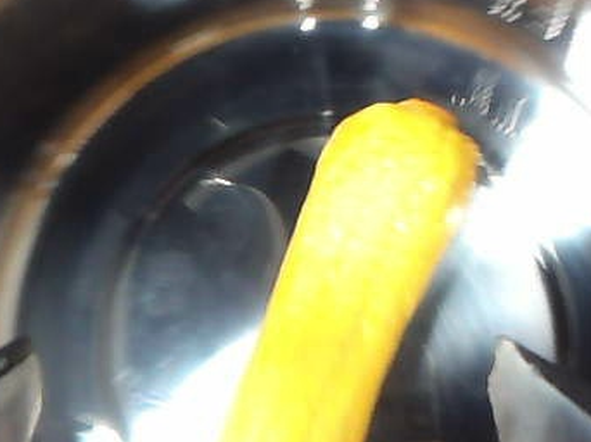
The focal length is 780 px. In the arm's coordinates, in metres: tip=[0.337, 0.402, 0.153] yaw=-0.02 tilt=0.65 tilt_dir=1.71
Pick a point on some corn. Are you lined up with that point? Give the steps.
Corn: at (337, 339)
Spot straight below the gripper: (285, 371)
Error right in the image ≈ 0.012 m
Error up in the image ≈ 0.006 m
Image right, in the arm's axes = (cos(yaw), sin(yaw)) = (cos(-0.02), sin(-0.02)) = (1.000, -0.020)
Image up, in the arm's axes = (-sin(yaw), cos(yaw)) = (0.020, 1.000)
Move = error right × image right + error up × image up = 0.012 × (1.000, -0.020) + 0.006 × (0.020, 1.000) = (0.012, 0.006) m
New position = tip + move = (0.337, 0.402) + (0.012, 0.006) = (0.349, 0.408) m
Distance to move = √(0.012² + 0.006²) = 0.013 m
Lined up (within 0.02 m)? 0.013 < 0.02, so yes
